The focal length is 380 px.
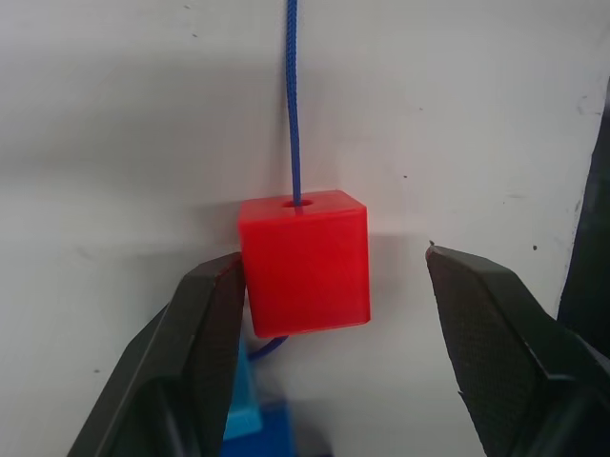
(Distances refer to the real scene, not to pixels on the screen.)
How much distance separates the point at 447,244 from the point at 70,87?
11.3 centimetres

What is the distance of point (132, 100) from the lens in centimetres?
9.5

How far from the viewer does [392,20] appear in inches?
3.79

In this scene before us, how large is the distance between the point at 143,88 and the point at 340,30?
0.172 ft

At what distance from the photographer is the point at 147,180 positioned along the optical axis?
100mm

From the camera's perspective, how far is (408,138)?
0.106 metres

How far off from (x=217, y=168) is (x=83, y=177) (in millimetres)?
35

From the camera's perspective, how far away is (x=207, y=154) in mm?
101

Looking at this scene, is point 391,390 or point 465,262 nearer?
point 465,262

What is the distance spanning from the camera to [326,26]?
9.5 centimetres

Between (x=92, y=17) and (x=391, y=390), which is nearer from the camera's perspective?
(x=92, y=17)

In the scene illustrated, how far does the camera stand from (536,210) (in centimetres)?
11.9

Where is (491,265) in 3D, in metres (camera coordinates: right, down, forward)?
(0.041, 0.008, 0.082)

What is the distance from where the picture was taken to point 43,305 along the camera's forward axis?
0.106m

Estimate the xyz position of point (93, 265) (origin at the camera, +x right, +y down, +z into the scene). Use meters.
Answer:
(-0.060, 0.011, 0.105)

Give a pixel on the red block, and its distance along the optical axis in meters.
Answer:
[305, 261], 0.086 meters

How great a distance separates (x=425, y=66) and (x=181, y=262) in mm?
88
